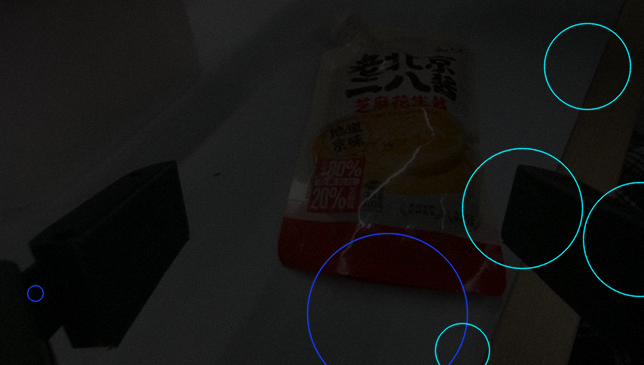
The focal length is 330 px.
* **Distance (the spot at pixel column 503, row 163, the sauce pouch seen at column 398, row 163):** 6cm
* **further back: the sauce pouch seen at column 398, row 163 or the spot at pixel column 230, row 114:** the spot at pixel column 230, row 114
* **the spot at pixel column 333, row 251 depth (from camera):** 14cm
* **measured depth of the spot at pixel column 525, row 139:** 17cm
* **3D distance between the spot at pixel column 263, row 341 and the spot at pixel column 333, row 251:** 4cm
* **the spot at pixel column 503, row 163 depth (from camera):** 16cm
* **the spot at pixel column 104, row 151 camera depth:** 17cm
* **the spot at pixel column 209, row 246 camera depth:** 15cm
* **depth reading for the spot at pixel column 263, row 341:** 13cm
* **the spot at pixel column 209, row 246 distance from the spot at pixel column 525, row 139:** 17cm
